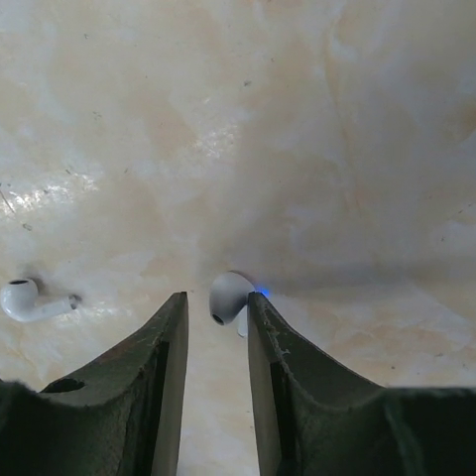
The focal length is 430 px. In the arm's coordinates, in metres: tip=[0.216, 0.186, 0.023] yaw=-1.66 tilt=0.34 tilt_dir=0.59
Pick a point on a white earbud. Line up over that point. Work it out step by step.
White earbud: pixel (20, 293)
Where the gripper would land: (221, 290)
Gap right in the image ~ -0.086 m
Gap up in the image ~ -0.018 m
Image right, in the arm's axes = (cos(yaw), sin(yaw)) = (cos(-1.66), sin(-1.66)) = (-0.089, -0.996)
Image up, in the arm's axes = (-sin(yaw), cos(yaw)) = (0.996, -0.089)
Move = gap right * image right + gap up * image up = -0.086 * (-0.089, -0.996) + (-0.018) * (0.996, -0.089) = (-0.010, 0.087) m
Target = tip + move = (0.216, 0.186) + (-0.010, 0.087) = (0.206, 0.273) m
Length of the move = sqrt((-0.010)**2 + 0.087**2) = 0.088 m
Lined up already (within 0.02 m)? 0.088 >= 0.02, so no
